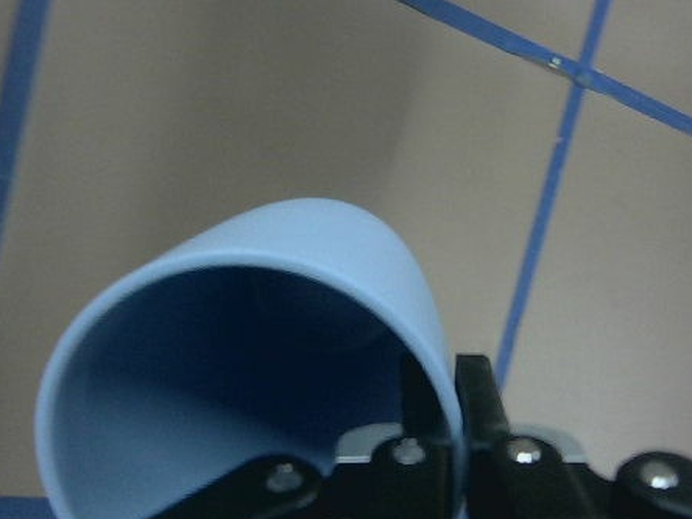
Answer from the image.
Input: Where along the depth axis is the point at x=92, y=398, counting from the camera (cm)? A rough figure will do.
Output: 16 cm
Input: If I drew a straight line from the point at x=494, y=102 to the point at x=429, y=440, how long would it be (cm)? A rough figure will do.
Output: 26 cm
Input: What's the depth of the point at x=429, y=440 in this frame (cm)? A rough figure will do.
Output: 12 cm
Input: What distance separates the point at x=588, y=24 from the camera (cm)? A rough figure will do.
Output: 37 cm
Input: Which one is closer to the lens, the point at x=521, y=55 or the point at x=139, y=242, in this image?
Output: The point at x=139, y=242
Input: What is the direct line distance between the point at x=139, y=242 and the point at x=406, y=75 (cm)? A rough figure will do.
Output: 14 cm
Input: Could you work out the distance between the point at x=92, y=398 and the point at x=521, y=55 (cm)? A rough figure will do.
Output: 27 cm
Input: Need depth of the point at x=494, y=102 from the camera. Answer in cm. A rough figure will do.
Output: 35 cm
